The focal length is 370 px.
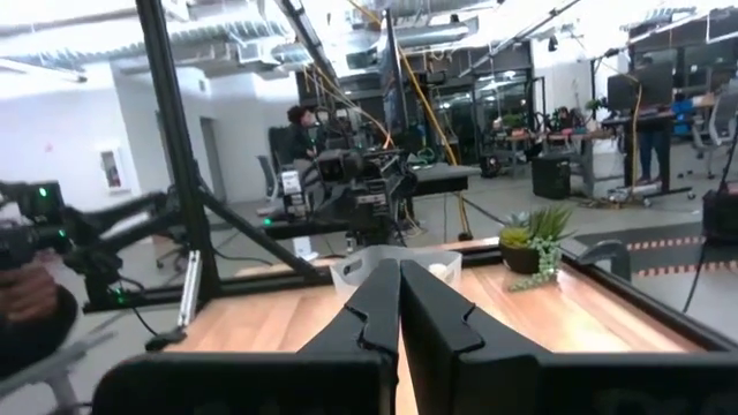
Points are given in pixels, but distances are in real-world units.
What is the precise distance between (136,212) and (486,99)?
5056 mm

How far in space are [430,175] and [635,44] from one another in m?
4.861

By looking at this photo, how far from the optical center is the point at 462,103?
5.166 meters

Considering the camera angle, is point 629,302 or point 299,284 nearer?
point 629,302

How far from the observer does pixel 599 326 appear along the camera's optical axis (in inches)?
19.90

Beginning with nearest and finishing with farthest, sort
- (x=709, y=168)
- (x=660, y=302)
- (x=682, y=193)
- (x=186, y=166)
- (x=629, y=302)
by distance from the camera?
(x=660, y=302) < (x=629, y=302) < (x=186, y=166) < (x=682, y=193) < (x=709, y=168)

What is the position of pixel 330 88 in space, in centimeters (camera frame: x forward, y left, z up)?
(456.1, 43.3, 149.6)

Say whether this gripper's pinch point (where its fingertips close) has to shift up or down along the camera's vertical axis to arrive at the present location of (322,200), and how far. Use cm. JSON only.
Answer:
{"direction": "up", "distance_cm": 3.6}

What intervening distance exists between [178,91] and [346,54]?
4461 mm

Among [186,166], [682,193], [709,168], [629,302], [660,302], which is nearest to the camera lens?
[660,302]

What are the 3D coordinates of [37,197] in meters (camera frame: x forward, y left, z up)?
(0.720, 0.637, 0.026)

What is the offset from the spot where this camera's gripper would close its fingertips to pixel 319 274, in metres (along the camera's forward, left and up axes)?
(0.674, 0.106, -0.115)

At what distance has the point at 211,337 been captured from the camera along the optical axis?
623 millimetres

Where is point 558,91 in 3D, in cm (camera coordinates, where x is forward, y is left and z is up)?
(492.5, -255.4, 158.0)

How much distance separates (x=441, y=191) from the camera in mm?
1217

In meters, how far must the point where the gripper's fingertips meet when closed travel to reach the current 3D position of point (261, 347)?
0.529

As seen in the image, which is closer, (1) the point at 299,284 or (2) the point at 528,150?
(1) the point at 299,284

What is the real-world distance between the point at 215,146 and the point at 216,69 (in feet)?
3.423

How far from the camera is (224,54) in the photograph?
184.53 inches

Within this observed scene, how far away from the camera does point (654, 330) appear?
480mm

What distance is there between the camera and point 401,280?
9.0cm

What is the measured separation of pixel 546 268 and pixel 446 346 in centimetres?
67.0

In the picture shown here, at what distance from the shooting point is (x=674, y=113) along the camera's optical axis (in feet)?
11.202

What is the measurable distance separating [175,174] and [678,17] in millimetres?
5858

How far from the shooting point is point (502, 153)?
17.072ft

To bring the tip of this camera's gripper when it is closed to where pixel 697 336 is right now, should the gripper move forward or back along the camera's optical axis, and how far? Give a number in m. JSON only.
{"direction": "forward", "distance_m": 0.331}

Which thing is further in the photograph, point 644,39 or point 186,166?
point 644,39
